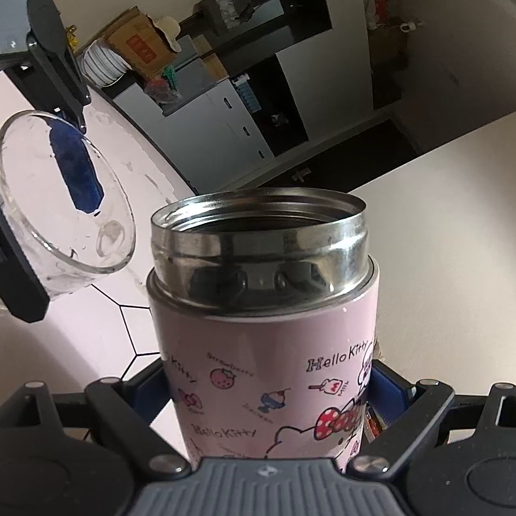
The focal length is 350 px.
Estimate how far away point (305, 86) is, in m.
2.186
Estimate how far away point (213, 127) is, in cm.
220.1
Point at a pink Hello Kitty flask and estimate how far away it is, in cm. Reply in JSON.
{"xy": [263, 281], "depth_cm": 7.9}
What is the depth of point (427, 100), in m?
2.253
